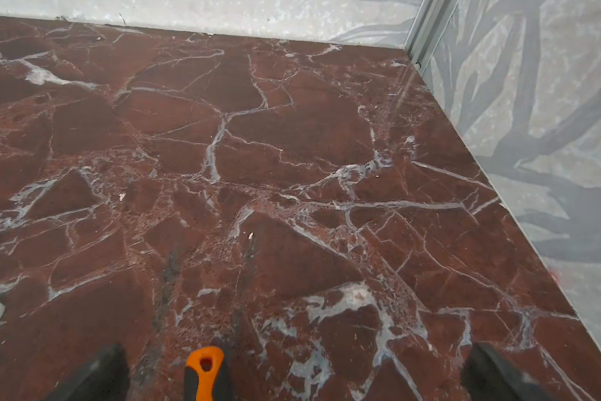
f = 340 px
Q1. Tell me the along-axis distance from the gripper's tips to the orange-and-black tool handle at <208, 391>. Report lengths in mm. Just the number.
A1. 44

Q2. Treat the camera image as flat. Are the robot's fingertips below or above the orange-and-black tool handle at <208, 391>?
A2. above

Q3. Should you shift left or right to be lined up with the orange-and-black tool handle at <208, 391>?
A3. left

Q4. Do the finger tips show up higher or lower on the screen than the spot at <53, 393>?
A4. higher

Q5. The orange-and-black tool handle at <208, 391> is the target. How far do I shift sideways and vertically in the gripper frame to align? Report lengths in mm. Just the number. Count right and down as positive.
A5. [-40, 85]

